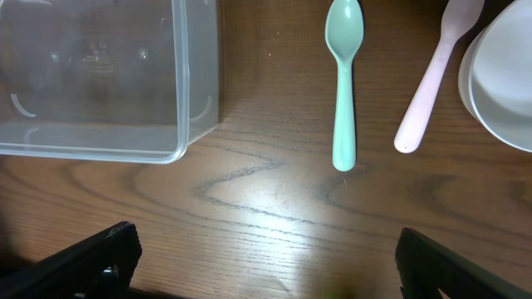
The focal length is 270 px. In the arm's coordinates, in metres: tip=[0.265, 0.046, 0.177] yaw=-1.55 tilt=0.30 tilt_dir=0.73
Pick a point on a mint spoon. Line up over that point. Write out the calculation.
Mint spoon: at (344, 26)
Spot straight below the gripper: (300, 145)
Error right in the image: about 0.036 m
Error up in the image: about 0.110 m
Image right, in the arm's axes = (cos(yaw), sin(yaw)) = (cos(-1.55), sin(-1.55)) = (0.021, -1.000)
Image up, in the arm's axes = (-sin(yaw), cos(yaw)) = (1.000, 0.021)
Move = error right * image right + error up * image up = 0.036 * (0.021, -1.000) + 0.110 * (1.000, 0.021) = (0.111, -0.034) m
New position = tip + move = (0.265, 0.046) + (0.111, -0.034) = (0.376, 0.012) m
Length of the move = sqrt(0.111^2 + (-0.034)^2) = 0.116 m
Lined up before the move (within 0.02 m)? 0.116 >= 0.02, so no
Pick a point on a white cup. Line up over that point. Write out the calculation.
White cup: at (495, 66)
Spot straight below the gripper: (300, 145)
Error right in the image: about 0.162 m
Error up in the image: about 0.076 m
Image right, in the arm's axes = (cos(yaw), sin(yaw)) = (cos(-1.55), sin(-1.55)) = (0.021, -1.000)
Image up, in the arm's axes = (-sin(yaw), cos(yaw)) = (1.000, 0.021)
Move = error right * image right + error up * image up = 0.162 * (0.021, -1.000) + 0.076 * (1.000, 0.021) = (0.079, -0.160) m
New position = tip + move = (0.265, 0.046) + (0.079, -0.160) = (0.344, -0.114) m
Length of the move = sqrt(0.079^2 + (-0.160)^2) = 0.178 m
Lined up before the move (within 0.02 m)? 0.178 >= 0.02, so no
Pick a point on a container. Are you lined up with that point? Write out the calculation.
Container: at (110, 61)
Spot straight below the gripper: (300, 145)
Error right in the image: about -0.214 m
Error up in the image: about 0.087 m
Image right, in the arm's axes = (cos(yaw), sin(yaw)) = (cos(-1.55), sin(-1.55)) = (0.021, -1.000)
Image up, in the arm's axes = (-sin(yaw), cos(yaw)) = (1.000, 0.021)
Move = error right * image right + error up * image up = -0.214 * (0.021, -1.000) + 0.087 * (1.000, 0.021) = (0.083, 0.216) m
New position = tip + move = (0.265, 0.046) + (0.083, 0.216) = (0.348, 0.262) m
Length of the move = sqrt(0.083^2 + 0.216^2) = 0.231 m
Lined up (within 0.02 m)? 0.231 >= 0.02, so no
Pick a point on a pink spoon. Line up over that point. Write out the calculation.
Pink spoon: at (464, 19)
Spot straight below the gripper: (300, 145)
Error right in the image: about 0.129 m
Error up in the image: about 0.112 m
Image right, in the arm's axes = (cos(yaw), sin(yaw)) = (cos(-1.55), sin(-1.55)) = (0.021, -1.000)
Image up, in the arm's axes = (-sin(yaw), cos(yaw)) = (1.000, 0.021)
Move = error right * image right + error up * image up = 0.129 * (0.021, -1.000) + 0.112 * (1.000, 0.021) = (0.115, -0.127) m
New position = tip + move = (0.265, 0.046) + (0.115, -0.127) = (0.380, -0.081) m
Length of the move = sqrt(0.115^2 + (-0.127)^2) = 0.171 m
Lined up before the move (within 0.02 m)? 0.171 >= 0.02, so no
